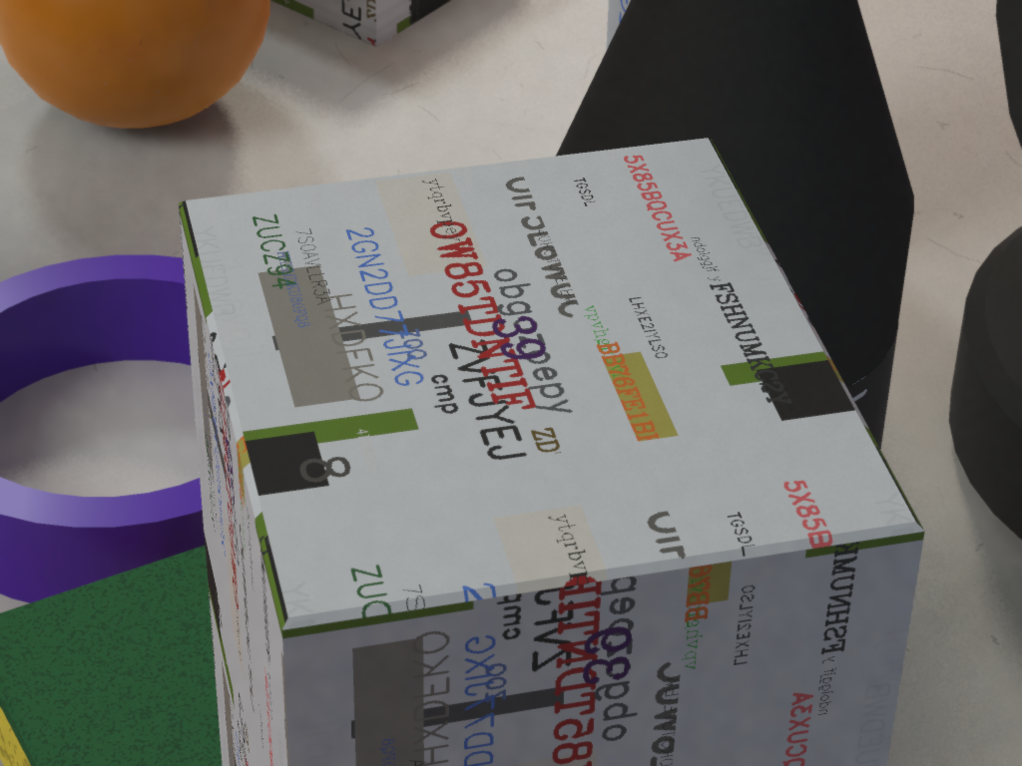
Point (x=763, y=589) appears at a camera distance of 264 mm.
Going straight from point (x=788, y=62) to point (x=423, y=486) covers 140 mm.
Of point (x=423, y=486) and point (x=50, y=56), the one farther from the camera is point (x=50, y=56).
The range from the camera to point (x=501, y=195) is 309 mm.
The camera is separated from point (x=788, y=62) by 383 mm.
